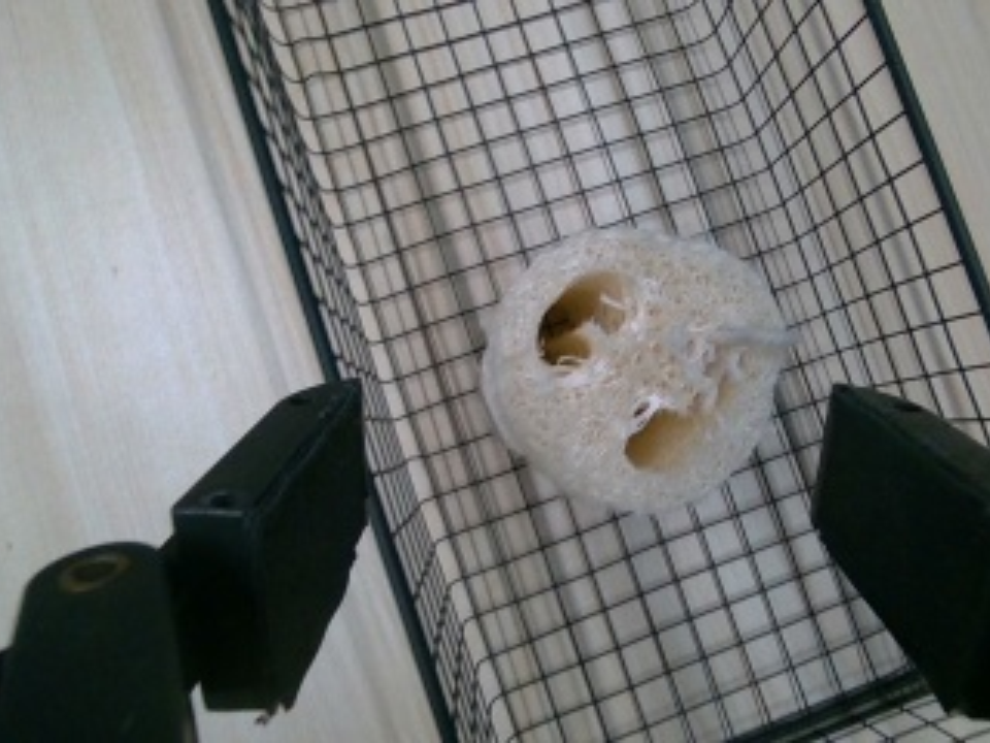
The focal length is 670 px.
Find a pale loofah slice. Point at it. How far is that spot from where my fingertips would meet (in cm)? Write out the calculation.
Where the fingertips would meet: at (577, 423), depth ~ 11.2 cm
Pale loofah slice: at (635, 373), depth ~ 14.1 cm
Forward = object depth - fingertip depth = 14.1 - 11.2 = 2.9 cm
Right of the fingertips ~ 1.5 cm
Down from the fingertips ~ -0.8 cm
Distance = sqrt(forward**2 + right**2 + down**2) = sqrt(2.9**2 + 1.5**2 + (-0.8)**2) = 3.4 cm
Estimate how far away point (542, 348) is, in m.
0.146
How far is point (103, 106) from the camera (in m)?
0.217
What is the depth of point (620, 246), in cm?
13.9
